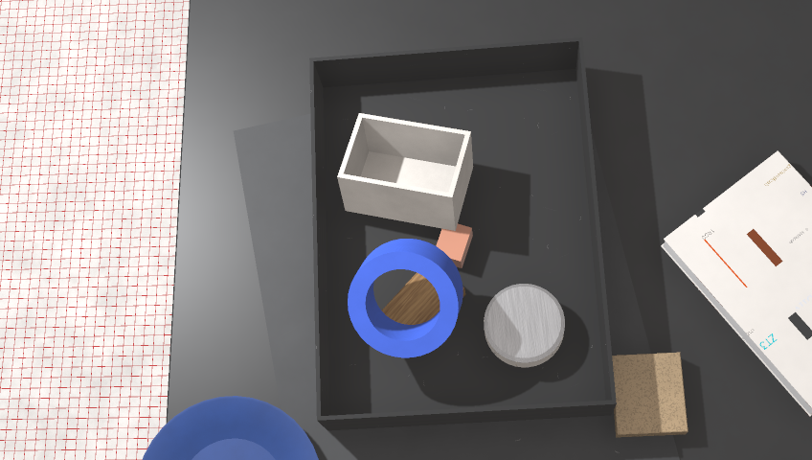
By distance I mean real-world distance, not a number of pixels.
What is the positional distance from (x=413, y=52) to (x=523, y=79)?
0.140 meters

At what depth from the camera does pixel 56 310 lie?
2.075 m

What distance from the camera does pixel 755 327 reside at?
50.40 inches

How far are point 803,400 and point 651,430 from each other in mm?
159

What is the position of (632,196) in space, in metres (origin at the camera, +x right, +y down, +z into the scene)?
(0.250, -0.037, 1.361)

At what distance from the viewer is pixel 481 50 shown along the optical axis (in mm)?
1350

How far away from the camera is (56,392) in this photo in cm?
203.3

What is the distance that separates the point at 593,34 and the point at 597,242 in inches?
11.08

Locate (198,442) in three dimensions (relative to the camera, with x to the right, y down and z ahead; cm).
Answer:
(-22.1, 22.6, 131.4)

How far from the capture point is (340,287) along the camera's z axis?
1.355 m

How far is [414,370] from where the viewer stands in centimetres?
132.1

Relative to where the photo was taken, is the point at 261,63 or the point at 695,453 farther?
the point at 261,63

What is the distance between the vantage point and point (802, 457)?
1.264 meters

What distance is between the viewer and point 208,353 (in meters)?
1.351

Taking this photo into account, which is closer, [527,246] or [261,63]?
[527,246]

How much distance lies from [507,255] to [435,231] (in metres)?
0.084

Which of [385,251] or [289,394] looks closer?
[385,251]
